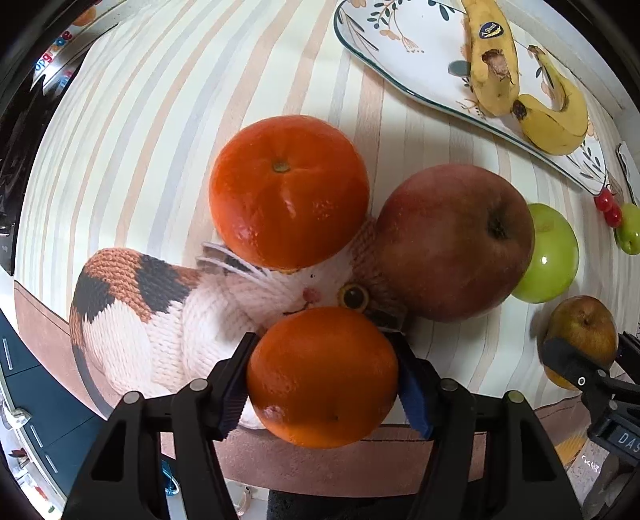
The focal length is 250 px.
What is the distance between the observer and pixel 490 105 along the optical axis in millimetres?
97

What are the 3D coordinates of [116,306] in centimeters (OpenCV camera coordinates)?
(-14.1, 2.4, 12.3)

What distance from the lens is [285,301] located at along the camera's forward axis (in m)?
0.121

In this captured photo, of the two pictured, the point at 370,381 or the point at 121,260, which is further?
the point at 121,260

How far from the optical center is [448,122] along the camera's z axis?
0.120m

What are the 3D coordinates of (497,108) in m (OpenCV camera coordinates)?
(0.105, -0.098, 0.094)

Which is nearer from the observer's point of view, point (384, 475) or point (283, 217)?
point (283, 217)

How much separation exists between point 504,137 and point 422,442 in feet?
0.639

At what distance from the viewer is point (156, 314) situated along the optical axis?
0.123 meters

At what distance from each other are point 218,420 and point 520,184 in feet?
0.688

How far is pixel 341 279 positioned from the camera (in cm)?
12.2

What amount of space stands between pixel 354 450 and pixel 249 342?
96 millimetres

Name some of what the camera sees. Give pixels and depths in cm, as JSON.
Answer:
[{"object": "big red apple", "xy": [454, 242], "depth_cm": 6.4}, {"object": "orange", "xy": [322, 376], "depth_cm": 7.8}]

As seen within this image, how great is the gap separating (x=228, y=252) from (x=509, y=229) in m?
0.125

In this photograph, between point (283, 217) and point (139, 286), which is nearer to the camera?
point (283, 217)

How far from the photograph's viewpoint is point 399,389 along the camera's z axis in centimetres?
9.2

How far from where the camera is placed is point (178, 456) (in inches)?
1.67

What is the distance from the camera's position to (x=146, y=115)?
12.3 cm
